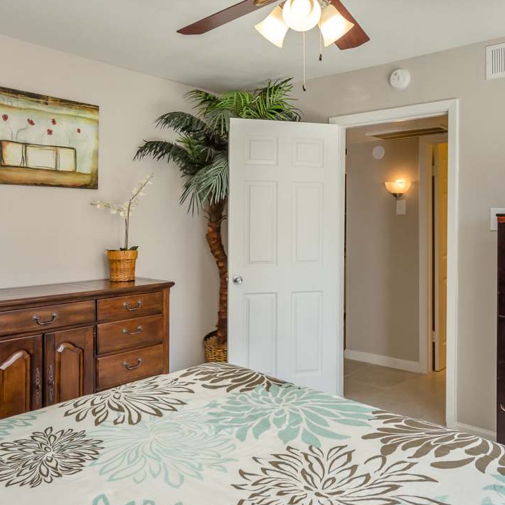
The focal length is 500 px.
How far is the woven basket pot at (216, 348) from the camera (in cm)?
406.2
